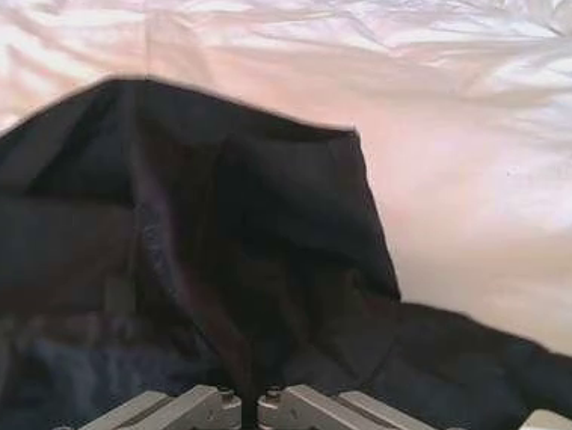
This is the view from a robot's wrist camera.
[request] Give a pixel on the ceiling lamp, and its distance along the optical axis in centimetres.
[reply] not in this picture
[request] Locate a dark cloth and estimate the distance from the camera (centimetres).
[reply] (112, 254), 28.3 cm
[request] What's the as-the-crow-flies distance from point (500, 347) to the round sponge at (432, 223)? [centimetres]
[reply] not visible
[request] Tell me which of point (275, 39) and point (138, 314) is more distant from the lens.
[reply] point (275, 39)
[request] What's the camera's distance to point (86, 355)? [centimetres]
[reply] 21.9 cm
